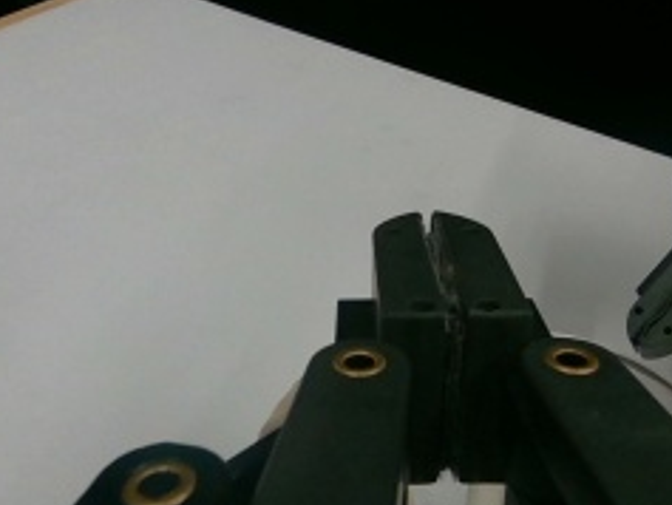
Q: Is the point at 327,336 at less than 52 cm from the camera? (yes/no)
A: Yes.
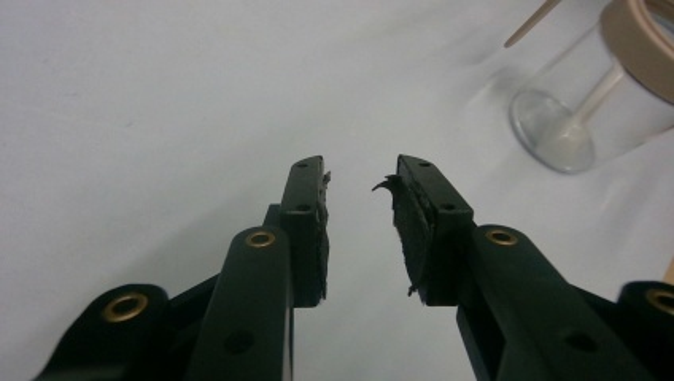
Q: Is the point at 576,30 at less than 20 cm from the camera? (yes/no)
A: No.
